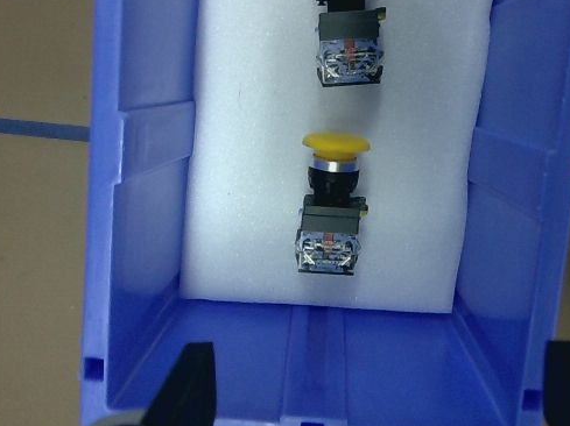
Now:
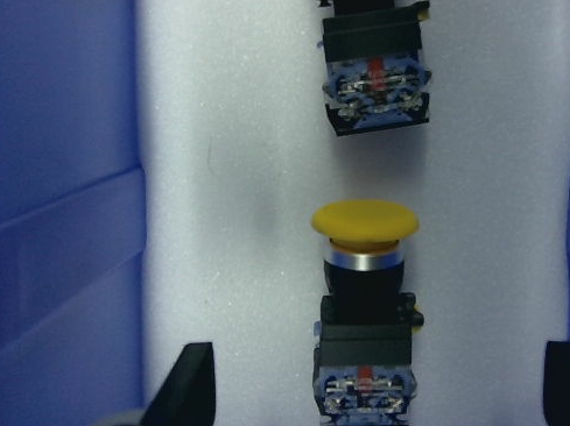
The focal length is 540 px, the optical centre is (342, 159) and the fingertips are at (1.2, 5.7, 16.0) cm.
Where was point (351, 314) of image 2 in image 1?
[323, 200]
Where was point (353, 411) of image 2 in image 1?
[319, 261]
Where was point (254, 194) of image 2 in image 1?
[267, 125]
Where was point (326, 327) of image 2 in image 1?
[307, 207]
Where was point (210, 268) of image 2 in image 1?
[233, 171]
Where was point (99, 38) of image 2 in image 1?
[179, 14]
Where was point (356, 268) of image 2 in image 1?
[328, 170]
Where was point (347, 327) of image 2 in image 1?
[320, 208]
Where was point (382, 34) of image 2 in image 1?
[355, 26]
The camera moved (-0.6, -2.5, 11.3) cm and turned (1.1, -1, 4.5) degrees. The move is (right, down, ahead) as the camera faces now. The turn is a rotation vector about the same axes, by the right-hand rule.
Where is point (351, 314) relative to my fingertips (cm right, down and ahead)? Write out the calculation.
Same point in image 1: (323, 200)
Lens distortion: small
Corrected for the turn = (323, 200) rotated by (-1.1, 1, -4.5) degrees = (336, 211)
Disparity in y = 211 − 314 = -103 px
Pixels from centre = 211 − 159 = 52 px
Depth = (focal length × move down − pixels from centre × move ahead) ÷ disparity = (540 × (-2.5) − 52 × 11.3) ÷ (-103) = (-1350 − 587.6) ÷ (-103) = -1937.6 ÷ (-103) = 18.8 cm
Right of the camera = (x − centre x) × depth ÷ focal length = (351 − 342) × 18.8 ÷ 540 = 0.3 cm
Down from the camera = (y − centre y) × depth ÷ focal length = (314 − 159) × 18.8 ÷ 540 = 5.4 cm
Offset = (right, down, depth) − fingertips = (0.3, 5.4, 18.8) − (1.2, 5.7, 16.0) = (-0.9, -0.3, 2.8) cm
Would closing now pinch that exact spot? no
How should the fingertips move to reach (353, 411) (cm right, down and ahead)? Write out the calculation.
Same point in image 1: (319, 261)
Lens distortion: small
Corrected for the turn = (319, 261) rotated by (-1.1, 1, -4.5) degrees = (337, 273)
Disparity in y = 273 − 411 = -138 px
Pixels from centre = 273 − 159 = 114 px
Depth = (focal length × move down − pixels from centre × move ahead) ÷ disparity = (540 × (-2.5) − 114 × 11.3) ÷ (-138) = (-1350 − 1288.2) ÷ (-138) = -2638.2 ÷ (-138) = 19.1 cm
Right of the camera = (x − centre x) × depth ÷ focal length = (353 − 342) × 19.1 ÷ 540 = 0.4 cm
Down from the camera = (y − centre y) × depth ÷ focal length = (411 − 159) × 19.1 ÷ 540 = 8.9 cm
Offset = (right, down, depth) − fingertips = (0.4, 8.9, 19.1) − (1.2, 5.7, 16.0) = (-0.8, 3.2, 3.1) cm
Would closing now pinch that exact spot? no
